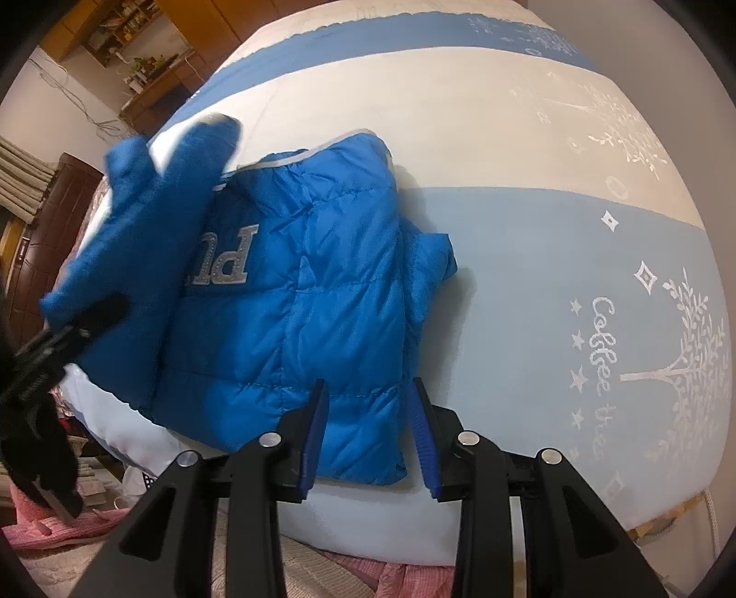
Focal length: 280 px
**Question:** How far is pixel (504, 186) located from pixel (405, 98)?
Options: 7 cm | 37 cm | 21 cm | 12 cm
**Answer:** 21 cm

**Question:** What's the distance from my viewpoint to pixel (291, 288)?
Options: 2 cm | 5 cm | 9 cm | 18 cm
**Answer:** 18 cm

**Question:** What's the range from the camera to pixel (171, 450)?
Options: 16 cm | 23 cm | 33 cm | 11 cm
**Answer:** 23 cm

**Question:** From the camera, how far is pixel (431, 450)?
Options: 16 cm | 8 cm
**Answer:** 8 cm

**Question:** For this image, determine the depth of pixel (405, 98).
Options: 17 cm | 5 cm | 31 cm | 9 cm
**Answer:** 31 cm

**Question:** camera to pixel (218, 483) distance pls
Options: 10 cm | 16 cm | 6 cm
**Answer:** 6 cm

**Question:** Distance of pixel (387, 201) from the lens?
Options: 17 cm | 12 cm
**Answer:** 17 cm

